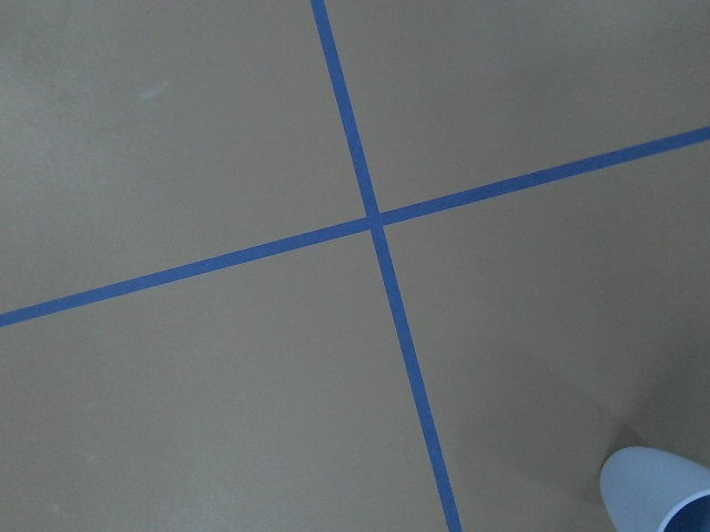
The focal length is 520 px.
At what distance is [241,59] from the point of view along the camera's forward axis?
39.5 centimetres

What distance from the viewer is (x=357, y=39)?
1.279 feet

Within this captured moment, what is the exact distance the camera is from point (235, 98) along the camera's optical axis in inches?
15.58

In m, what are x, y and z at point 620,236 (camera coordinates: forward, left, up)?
(0.378, -0.194, 0.024)

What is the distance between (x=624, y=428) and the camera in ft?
1.240

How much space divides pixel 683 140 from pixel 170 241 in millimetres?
390

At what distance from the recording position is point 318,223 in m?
0.392

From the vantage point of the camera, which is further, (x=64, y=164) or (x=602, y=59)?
(x=64, y=164)

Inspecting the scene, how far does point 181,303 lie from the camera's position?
0.399 metres

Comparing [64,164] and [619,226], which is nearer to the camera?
[619,226]

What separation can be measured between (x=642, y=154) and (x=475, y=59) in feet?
0.464

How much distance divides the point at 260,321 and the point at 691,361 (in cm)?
32.0

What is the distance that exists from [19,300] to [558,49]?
457 mm

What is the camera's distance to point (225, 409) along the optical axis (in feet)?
1.303

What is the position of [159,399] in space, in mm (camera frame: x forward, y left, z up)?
(400, 152, -101)

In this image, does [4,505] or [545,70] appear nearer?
[545,70]

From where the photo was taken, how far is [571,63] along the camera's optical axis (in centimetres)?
38.0

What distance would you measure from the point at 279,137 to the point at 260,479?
262mm

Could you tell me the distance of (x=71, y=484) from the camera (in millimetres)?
405

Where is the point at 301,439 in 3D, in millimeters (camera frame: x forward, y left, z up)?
(393, 41, -130)

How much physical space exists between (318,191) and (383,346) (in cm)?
12.7
